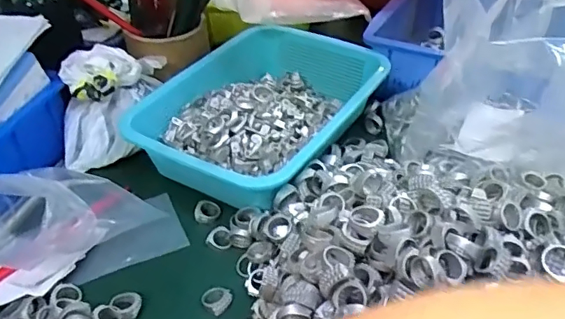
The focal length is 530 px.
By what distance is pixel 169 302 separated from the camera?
17.23 inches

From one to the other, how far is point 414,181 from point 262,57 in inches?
11.64

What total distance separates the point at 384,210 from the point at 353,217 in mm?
23

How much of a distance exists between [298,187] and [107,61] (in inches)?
9.72

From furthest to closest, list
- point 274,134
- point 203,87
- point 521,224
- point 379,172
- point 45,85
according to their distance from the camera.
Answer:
1. point 203,87
2. point 45,85
3. point 274,134
4. point 379,172
5. point 521,224

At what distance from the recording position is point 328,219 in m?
0.40

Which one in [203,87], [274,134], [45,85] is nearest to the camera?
[274,134]

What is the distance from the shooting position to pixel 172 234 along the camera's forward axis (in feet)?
1.65

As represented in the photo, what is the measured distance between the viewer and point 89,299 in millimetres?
452

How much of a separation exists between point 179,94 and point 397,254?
0.33 metres

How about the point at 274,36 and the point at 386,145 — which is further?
the point at 274,36

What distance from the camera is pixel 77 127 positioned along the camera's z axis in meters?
0.57

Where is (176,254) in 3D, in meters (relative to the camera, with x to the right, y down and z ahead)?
(-0.096, 0.086, 0.484)

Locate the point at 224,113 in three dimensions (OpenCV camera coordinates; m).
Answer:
(-0.054, -0.043, 0.503)

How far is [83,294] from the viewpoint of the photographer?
1.496 ft

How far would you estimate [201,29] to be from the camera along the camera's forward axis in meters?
0.63

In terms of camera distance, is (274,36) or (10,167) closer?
(10,167)

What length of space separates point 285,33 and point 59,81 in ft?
0.86

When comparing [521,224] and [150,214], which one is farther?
[150,214]

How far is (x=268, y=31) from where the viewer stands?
0.64 metres

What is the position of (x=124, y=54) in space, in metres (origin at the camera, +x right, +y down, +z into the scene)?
(-0.170, -0.113, 0.580)

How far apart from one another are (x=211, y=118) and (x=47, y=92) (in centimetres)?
18.3

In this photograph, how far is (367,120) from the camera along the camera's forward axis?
23.93 inches
